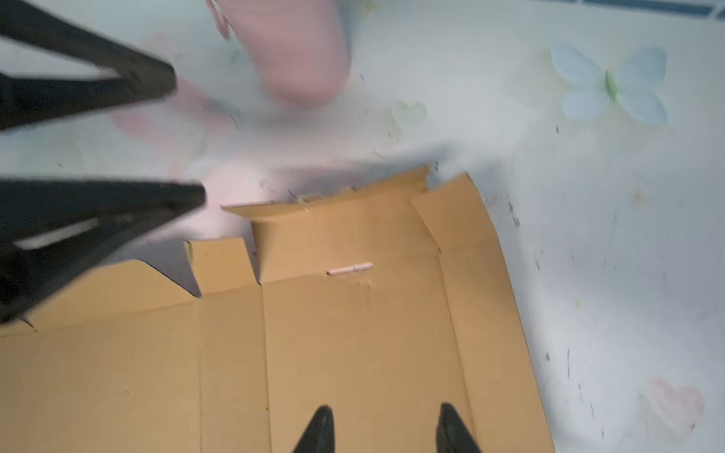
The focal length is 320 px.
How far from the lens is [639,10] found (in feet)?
1.065

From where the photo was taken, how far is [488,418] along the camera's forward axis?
22.6 cm

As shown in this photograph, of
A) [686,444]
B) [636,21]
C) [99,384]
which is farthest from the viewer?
[636,21]

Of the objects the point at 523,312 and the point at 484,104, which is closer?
the point at 523,312

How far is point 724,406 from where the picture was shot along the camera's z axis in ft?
0.692

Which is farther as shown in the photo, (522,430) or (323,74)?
(323,74)

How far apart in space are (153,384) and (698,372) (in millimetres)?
420

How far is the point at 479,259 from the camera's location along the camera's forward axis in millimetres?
246

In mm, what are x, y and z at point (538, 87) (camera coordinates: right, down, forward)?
(171, -125, 306)

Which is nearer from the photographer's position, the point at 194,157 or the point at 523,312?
the point at 523,312

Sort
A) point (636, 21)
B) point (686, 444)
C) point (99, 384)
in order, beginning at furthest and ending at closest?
point (636, 21)
point (99, 384)
point (686, 444)

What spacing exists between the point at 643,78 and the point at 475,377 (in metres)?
0.304

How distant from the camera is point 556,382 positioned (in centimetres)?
23.0

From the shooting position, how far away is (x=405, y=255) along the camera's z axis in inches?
10.71

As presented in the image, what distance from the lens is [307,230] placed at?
289mm

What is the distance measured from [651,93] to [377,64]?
26.0 centimetres

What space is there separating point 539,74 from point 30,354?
51.8 cm

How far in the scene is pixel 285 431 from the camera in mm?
243

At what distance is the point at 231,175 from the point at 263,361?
6.46 inches

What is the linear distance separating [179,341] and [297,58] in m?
0.242

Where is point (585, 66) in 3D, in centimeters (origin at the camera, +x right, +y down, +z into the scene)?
(21.7, -14.5, 30.6)

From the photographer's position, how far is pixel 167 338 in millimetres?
277

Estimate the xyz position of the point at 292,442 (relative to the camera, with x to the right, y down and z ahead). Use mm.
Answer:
(-52, 153, 240)
